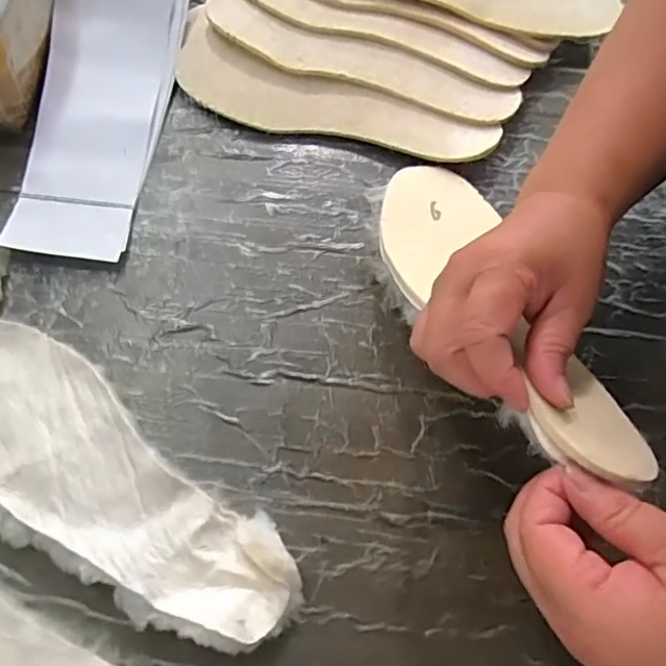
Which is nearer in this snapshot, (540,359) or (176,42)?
(540,359)

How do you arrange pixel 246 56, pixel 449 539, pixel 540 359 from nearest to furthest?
pixel 540 359
pixel 449 539
pixel 246 56

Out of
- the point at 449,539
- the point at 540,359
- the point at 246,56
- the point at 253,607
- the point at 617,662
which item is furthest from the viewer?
the point at 246,56

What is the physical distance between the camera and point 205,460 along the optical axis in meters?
0.391

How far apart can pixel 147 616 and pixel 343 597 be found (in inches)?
4.43

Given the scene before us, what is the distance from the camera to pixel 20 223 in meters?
0.417

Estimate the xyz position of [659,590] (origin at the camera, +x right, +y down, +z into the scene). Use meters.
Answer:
(0.119, 0.093, 0.240)

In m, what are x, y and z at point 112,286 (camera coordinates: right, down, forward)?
(-0.165, -0.036, 0.427)

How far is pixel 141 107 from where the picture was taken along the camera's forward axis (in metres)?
0.472

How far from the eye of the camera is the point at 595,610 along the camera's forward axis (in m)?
0.242

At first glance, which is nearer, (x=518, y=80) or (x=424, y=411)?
(x=424, y=411)

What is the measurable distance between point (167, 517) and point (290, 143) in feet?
0.973

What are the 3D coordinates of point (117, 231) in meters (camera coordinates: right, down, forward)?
(-0.163, -0.077, 0.429)

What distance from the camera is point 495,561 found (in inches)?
15.03

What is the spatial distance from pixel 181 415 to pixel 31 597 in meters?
0.133

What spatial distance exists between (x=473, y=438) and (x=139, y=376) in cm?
22.9

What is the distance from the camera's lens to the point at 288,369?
415mm

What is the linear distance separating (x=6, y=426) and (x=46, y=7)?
33.1 cm

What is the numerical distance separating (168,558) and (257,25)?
0.412 m

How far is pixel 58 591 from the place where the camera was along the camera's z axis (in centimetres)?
35.8

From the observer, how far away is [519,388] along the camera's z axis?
0.273m

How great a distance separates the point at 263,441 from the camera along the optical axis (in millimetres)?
400

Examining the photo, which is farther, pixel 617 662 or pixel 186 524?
pixel 186 524
